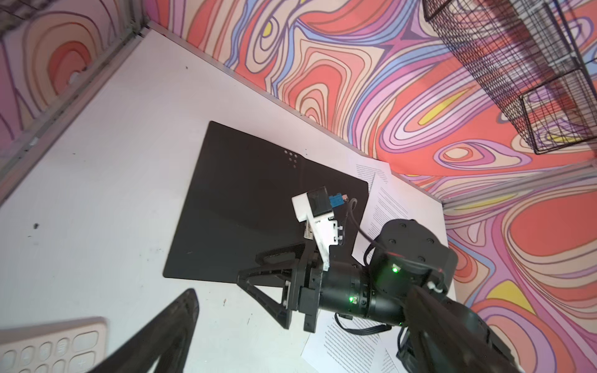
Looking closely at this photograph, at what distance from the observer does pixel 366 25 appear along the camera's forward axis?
0.443 m

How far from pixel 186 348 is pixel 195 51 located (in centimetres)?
61.6

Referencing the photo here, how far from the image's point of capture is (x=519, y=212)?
718mm

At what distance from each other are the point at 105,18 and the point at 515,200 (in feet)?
4.079

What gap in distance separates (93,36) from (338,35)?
0.484 m

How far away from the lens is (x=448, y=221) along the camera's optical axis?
0.905 meters

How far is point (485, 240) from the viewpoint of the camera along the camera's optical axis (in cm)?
76.7

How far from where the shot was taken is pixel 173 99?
445 mm

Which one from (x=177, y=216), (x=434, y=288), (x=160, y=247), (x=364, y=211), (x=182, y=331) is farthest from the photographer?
(x=364, y=211)

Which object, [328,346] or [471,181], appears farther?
[471,181]

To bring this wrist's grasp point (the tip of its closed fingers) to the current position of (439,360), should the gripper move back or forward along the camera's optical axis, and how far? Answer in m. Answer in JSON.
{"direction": "back", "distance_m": 0.023}

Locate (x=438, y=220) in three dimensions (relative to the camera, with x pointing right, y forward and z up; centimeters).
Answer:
(55.5, 83.5, -14.1)

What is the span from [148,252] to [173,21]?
487 millimetres

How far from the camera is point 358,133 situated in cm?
69.1

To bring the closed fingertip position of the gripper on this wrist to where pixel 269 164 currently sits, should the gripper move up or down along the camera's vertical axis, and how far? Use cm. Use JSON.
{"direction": "up", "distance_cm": 9.2}

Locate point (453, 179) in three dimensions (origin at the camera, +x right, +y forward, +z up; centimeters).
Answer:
(58.4, 79.6, 1.1)

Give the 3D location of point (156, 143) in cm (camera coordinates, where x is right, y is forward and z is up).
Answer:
(-27.7, 40.1, 7.0)

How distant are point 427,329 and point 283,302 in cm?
18.8

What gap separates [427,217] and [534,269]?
30.7cm

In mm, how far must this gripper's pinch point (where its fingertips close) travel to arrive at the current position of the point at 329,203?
171

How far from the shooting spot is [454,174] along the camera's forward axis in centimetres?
77.3

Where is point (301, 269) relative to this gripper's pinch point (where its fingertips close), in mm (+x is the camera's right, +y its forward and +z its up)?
(2, 138, -40)

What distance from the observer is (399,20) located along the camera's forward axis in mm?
426

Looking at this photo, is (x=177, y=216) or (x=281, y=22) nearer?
(x=177, y=216)

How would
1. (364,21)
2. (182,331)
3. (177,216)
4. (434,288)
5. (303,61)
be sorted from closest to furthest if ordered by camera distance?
1. (182,331)
2. (434,288)
3. (177,216)
4. (364,21)
5. (303,61)

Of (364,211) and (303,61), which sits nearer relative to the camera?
(303,61)

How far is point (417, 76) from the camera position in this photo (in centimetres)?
50.9
